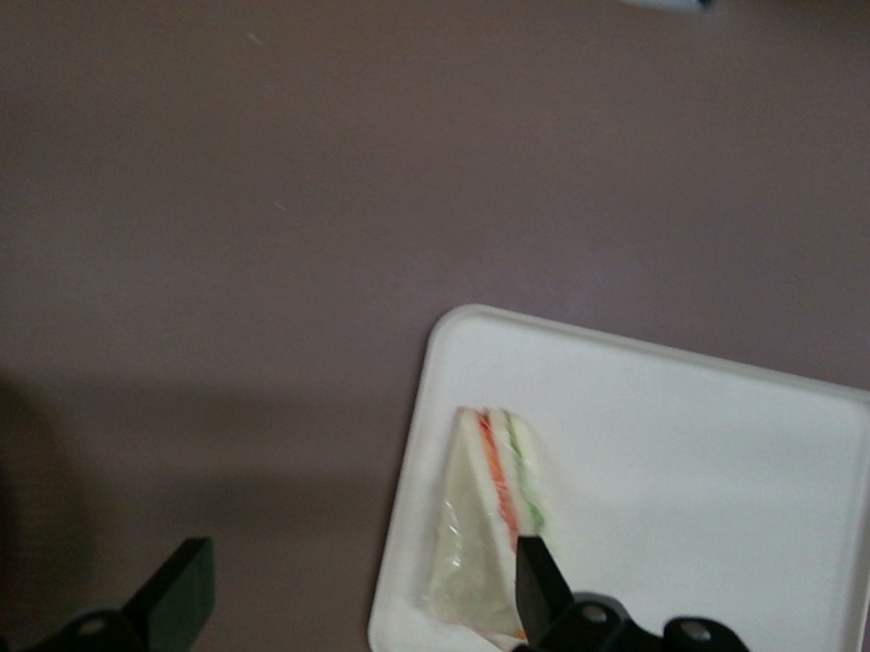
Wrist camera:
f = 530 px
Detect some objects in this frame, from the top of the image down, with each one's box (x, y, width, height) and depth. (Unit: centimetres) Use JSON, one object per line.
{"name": "white tray", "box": [368, 306, 502, 346], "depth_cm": 40.1}
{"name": "wrapped sandwich", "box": [427, 408, 121, 241], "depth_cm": 37.5}

